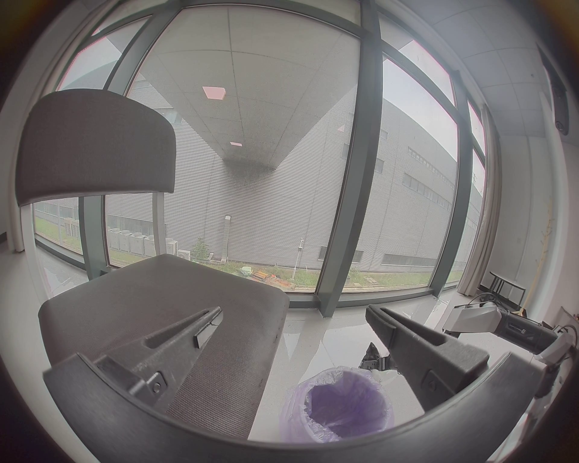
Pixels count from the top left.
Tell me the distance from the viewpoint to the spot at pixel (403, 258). 43.5 in
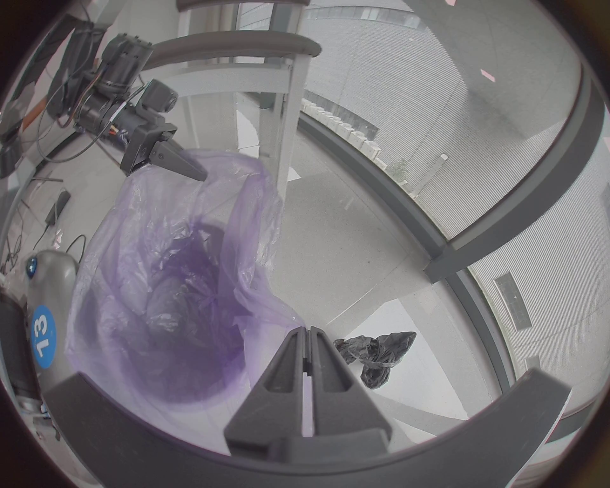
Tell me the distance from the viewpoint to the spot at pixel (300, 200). 22.4 in
